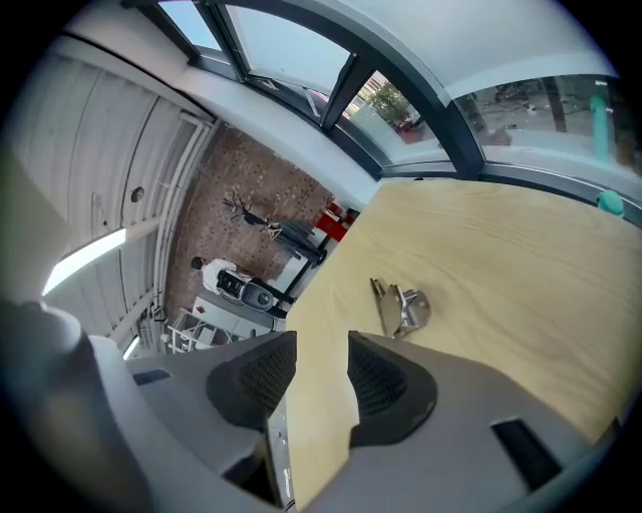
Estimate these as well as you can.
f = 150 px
Quick one: depth of the surface at (x=352, y=239)? Answer: It's 0.46 meters away.
Quick one: depth of the surface at (x=191, y=272)? Answer: It's 2.65 meters away.
Quick one: depth of the surface at (x=331, y=246)? Answer: It's 2.52 meters away.
Quick one: depth of the surface at (x=190, y=340)? Answer: It's 2.64 meters away.
Quick one: depth of the surface at (x=227, y=211)? Answer: It's 2.32 meters away.
Quick one: depth of the surface at (x=447, y=211)? Answer: It's 0.21 meters away.
What's the distance from my viewpoint to the surface at (x=225, y=320)? Answer: 2.50 meters.
